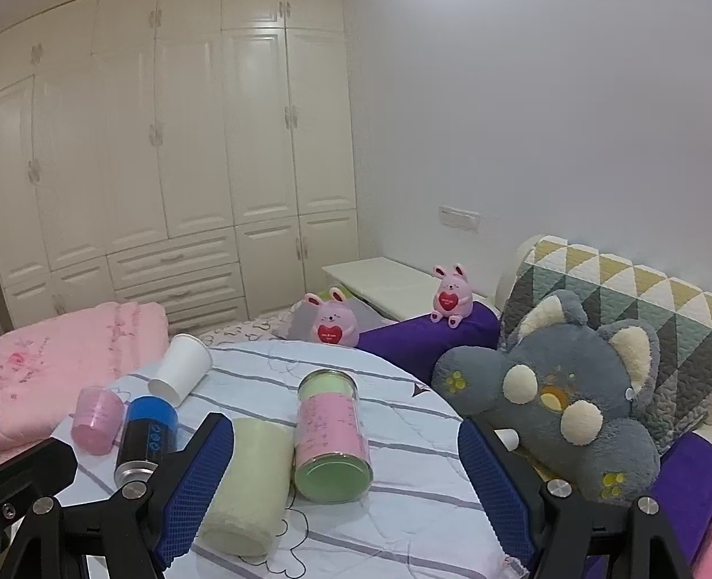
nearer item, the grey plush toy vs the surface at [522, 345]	The grey plush toy
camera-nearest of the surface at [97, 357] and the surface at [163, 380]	The surface at [163, 380]
